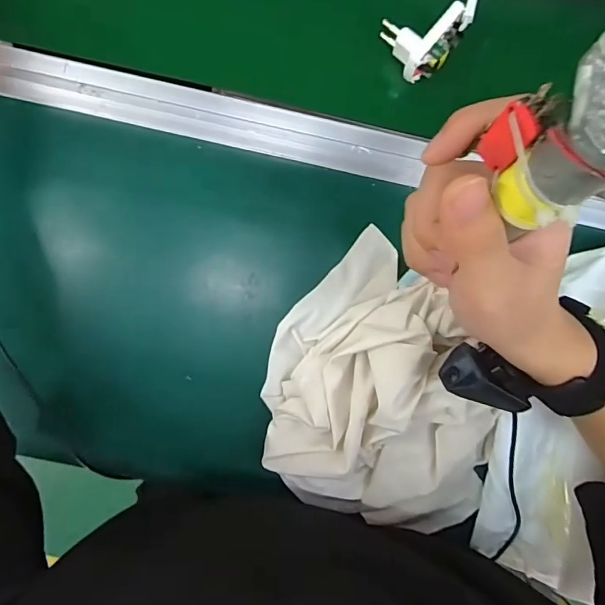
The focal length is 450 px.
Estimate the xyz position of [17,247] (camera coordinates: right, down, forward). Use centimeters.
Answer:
(-26.2, -5.0, 41.0)

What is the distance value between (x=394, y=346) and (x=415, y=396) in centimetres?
4.0

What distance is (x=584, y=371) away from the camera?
252 mm

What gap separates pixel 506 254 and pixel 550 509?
0.288 meters

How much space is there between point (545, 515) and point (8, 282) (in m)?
0.501

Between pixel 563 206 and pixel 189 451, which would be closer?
pixel 563 206

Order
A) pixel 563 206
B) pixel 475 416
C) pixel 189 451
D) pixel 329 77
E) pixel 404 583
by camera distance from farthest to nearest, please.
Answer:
pixel 329 77, pixel 189 451, pixel 475 416, pixel 404 583, pixel 563 206

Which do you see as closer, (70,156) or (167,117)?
(167,117)

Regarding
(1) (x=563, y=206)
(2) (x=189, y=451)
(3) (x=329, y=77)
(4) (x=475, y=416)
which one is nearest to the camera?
(1) (x=563, y=206)

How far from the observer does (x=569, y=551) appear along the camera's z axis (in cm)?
36.2

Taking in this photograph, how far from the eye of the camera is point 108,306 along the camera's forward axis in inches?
18.55

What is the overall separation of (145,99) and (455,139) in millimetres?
299

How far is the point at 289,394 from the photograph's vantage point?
38.6cm

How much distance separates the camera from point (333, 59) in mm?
471

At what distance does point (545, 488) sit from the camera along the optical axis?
14.99 inches

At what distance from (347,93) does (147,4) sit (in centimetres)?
21.6

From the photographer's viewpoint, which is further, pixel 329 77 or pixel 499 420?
pixel 329 77

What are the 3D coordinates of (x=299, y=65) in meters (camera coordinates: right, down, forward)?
(-0.004, -0.256, 0.476)

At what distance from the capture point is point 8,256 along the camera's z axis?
0.404 metres

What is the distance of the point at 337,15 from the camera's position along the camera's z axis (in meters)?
0.452

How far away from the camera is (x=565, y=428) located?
1.230ft

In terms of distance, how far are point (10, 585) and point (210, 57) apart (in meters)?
0.463

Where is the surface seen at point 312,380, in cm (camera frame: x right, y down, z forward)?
(0.8, 6.1, 35.8)
